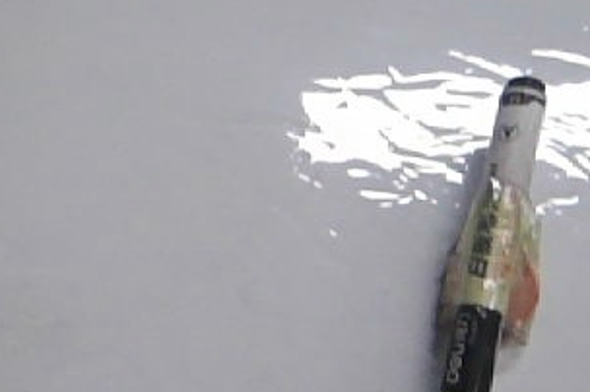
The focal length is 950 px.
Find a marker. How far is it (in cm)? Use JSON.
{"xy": [488, 261], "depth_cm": 29.2}
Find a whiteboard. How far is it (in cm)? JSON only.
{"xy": [61, 121], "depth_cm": 33.2}
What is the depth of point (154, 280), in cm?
31.1
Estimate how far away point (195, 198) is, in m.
0.323
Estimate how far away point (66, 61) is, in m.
0.341
